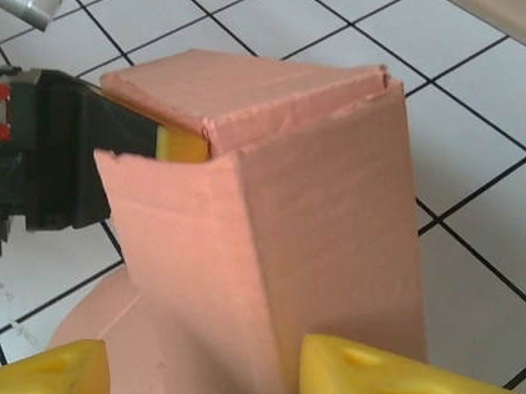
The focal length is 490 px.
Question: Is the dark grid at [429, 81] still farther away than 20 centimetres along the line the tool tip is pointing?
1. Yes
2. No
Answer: 1

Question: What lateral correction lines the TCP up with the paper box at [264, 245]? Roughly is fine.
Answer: 1 centimetre to the right

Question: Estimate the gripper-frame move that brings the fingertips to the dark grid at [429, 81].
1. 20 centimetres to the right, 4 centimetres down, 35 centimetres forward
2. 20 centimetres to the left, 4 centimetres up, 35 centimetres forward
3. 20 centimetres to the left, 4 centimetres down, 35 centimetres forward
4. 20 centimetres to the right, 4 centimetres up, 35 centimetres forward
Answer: 1

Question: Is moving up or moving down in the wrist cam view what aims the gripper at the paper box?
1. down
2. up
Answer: 2

